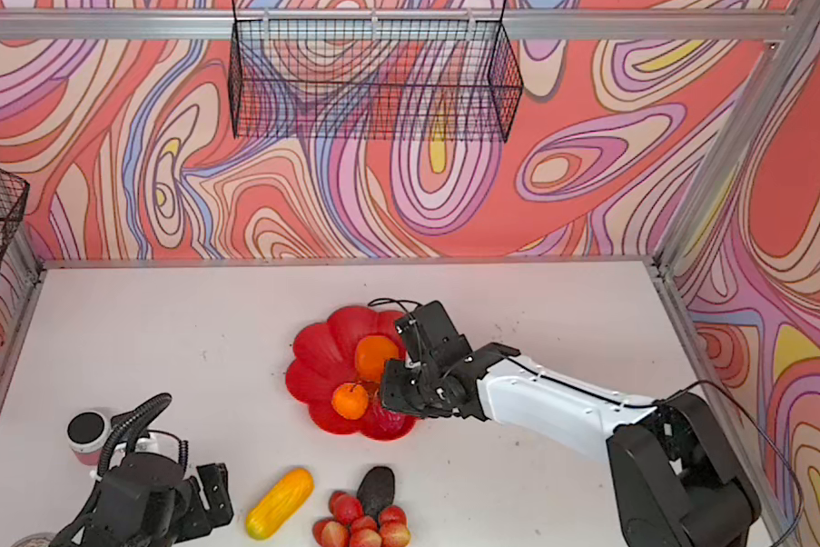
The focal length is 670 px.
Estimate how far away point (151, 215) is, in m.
1.198
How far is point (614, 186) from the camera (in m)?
1.172
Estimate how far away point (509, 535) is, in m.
0.905
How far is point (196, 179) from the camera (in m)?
1.148
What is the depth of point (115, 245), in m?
1.249
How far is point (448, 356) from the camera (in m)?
0.772
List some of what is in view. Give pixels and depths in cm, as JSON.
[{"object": "dark fake avocado", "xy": [375, 487], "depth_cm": 90.9}]
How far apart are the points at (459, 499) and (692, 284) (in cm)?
64.9
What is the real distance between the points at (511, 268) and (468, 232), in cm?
11.3
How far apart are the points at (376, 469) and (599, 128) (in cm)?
65.4
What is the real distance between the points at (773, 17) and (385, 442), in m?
0.804
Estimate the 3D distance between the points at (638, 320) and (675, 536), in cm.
73.4
